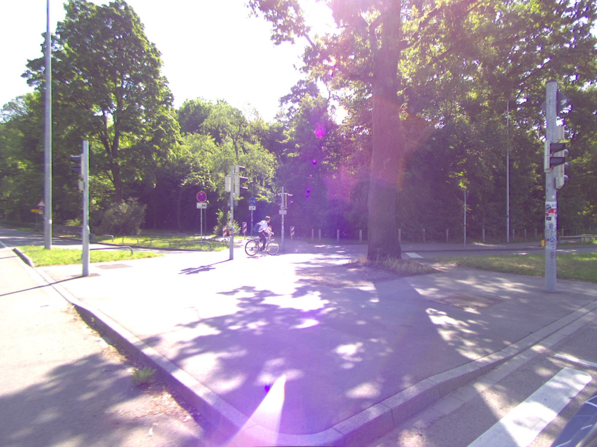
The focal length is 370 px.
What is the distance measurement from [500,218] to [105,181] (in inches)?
1478

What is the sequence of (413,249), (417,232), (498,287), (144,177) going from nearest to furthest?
1. (498,287)
2. (413,249)
3. (417,232)
4. (144,177)

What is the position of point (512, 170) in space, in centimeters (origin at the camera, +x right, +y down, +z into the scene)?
(1680, -398, 2897)

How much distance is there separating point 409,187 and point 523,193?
47.2ft

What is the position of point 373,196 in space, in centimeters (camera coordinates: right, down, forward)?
(232, -82, 1141)

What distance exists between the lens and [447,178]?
26.7m

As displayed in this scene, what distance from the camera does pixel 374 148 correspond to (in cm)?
1150

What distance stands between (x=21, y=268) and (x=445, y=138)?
22.8 m

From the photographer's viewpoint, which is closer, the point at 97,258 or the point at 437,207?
the point at 97,258

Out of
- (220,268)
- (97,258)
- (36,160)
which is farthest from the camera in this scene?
(36,160)

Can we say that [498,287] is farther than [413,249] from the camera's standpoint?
No

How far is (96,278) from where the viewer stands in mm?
9235

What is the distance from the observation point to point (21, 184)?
54.1 meters

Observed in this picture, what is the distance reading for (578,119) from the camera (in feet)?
95.6

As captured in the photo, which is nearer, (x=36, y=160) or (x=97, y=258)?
(x=97, y=258)

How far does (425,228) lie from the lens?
2471 centimetres

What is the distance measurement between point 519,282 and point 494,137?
14766 mm

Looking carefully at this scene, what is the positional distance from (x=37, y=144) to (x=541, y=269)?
134 feet

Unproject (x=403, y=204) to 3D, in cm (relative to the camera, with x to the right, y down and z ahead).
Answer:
(757, -131, 2672)

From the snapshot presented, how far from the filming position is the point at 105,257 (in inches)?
527

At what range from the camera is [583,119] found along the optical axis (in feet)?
89.9

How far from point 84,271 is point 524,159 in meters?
30.2

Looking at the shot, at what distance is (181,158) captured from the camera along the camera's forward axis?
38.5 metres
